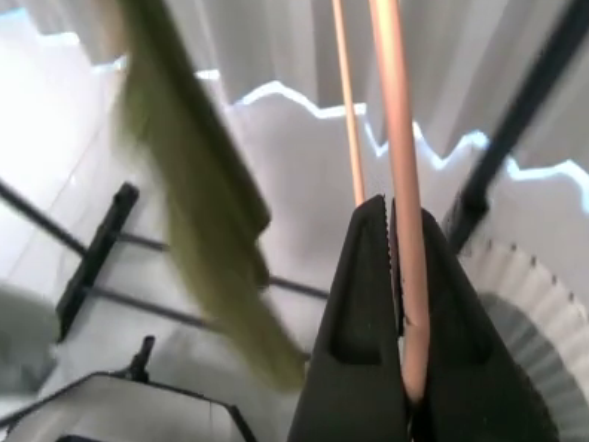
Query: Need to know the nearer one: the spot at pixel x=567, y=259 or the spot at pixel x=427, y=5.
Result: the spot at pixel x=427, y=5
Query: Tell me how far into the scene the spot at pixel x=280, y=11 sits, measured from the camera.
Result: 1.109 m
Query: distance camera the spot at pixel x=571, y=404
Result: 0.761 m
Query: distance from camera to the spot at pixel x=98, y=122?
Result: 1.367 m
